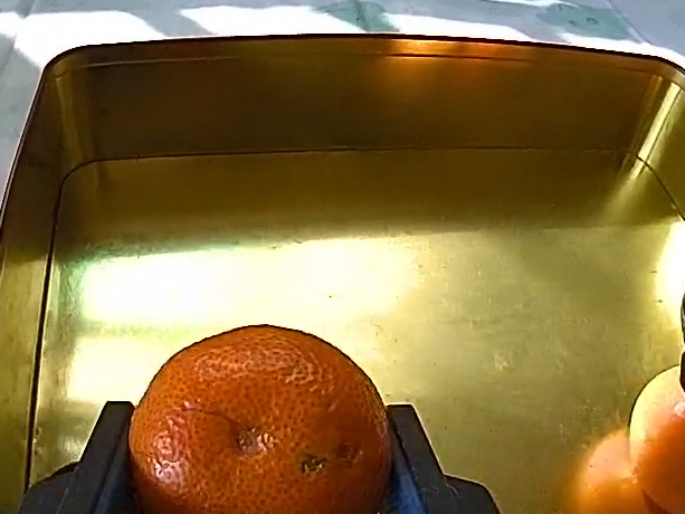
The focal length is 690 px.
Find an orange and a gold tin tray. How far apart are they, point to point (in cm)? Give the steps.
Orange: pixel (262, 430), depth ≈ 9.5 cm
Gold tin tray: pixel (491, 218), depth ≈ 23.2 cm
Difference in the image plane ≈ 8.8 cm
Depth difference = 23.2 - 9.5 = 13.7 cm
Total distance = √(difference in the image plane² + depth difference²) = √(8.8² + 13.7²) = 16.3 cm
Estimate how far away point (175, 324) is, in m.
0.197
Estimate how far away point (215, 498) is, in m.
0.093
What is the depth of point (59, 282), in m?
0.205
